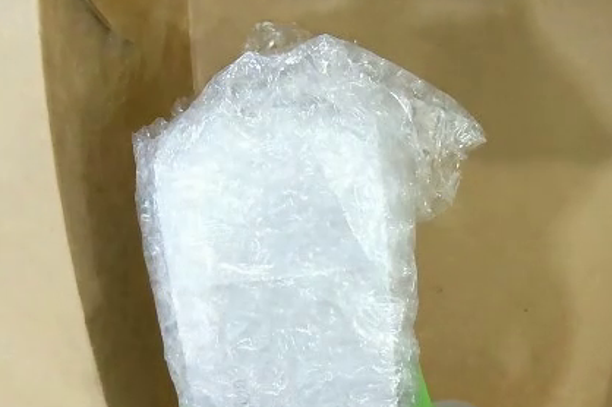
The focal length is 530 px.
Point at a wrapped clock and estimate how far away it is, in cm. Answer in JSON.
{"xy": [280, 352], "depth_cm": 10.2}
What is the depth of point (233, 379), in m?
0.104
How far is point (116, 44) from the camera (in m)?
0.142
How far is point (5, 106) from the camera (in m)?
0.122
